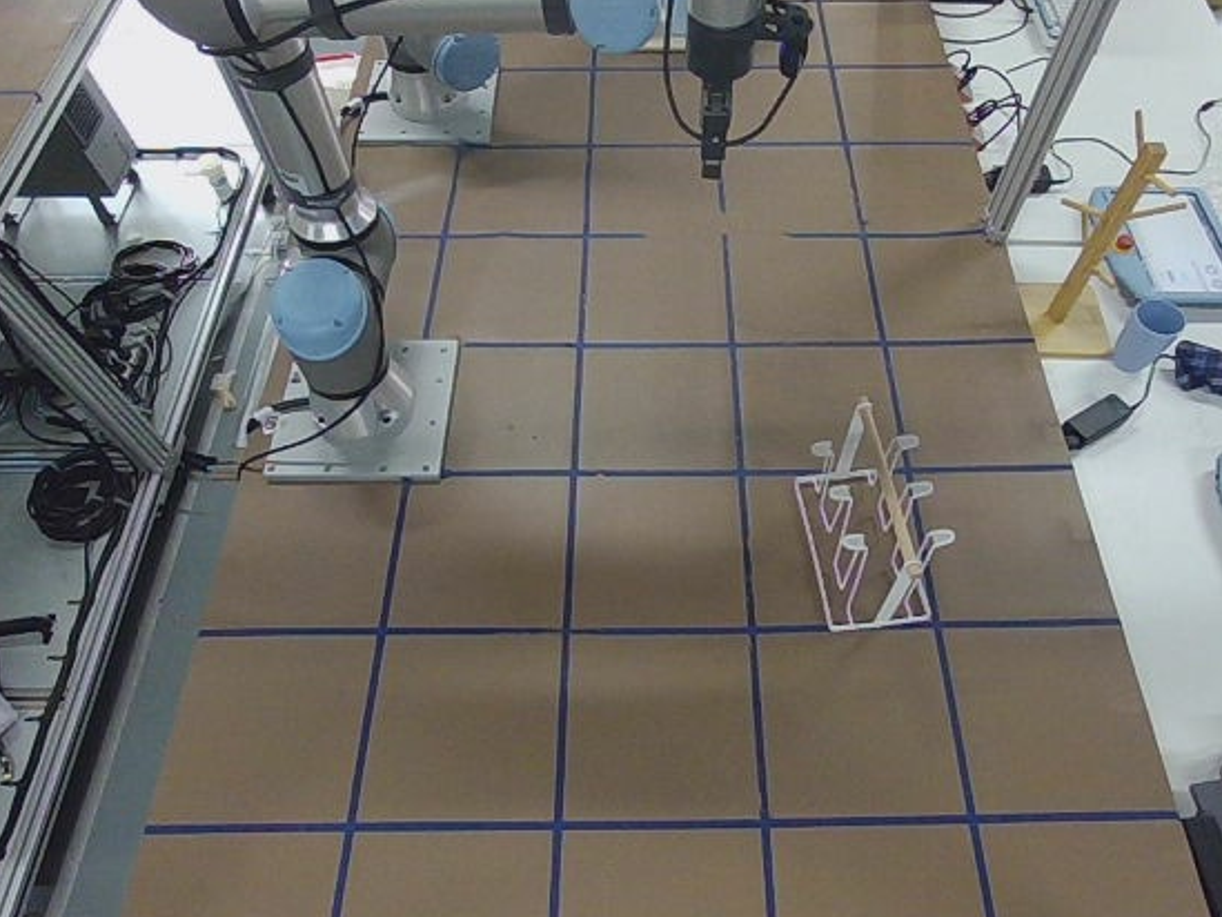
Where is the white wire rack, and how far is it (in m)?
(871, 557), 1.110 m
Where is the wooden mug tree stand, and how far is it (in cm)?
(1060, 319), 139.5 cm
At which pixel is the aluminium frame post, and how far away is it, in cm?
(1085, 34), 110.3 cm
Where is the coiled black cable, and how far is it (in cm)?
(72, 499), 193.9 cm
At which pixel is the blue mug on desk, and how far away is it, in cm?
(1151, 328), 129.7 cm
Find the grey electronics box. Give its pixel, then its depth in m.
(92, 152), 2.200 m
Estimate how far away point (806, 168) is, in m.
1.50
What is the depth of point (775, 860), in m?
0.93
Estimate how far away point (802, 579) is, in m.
1.09
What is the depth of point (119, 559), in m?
1.85
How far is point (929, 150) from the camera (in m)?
1.52
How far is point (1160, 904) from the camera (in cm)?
89.6
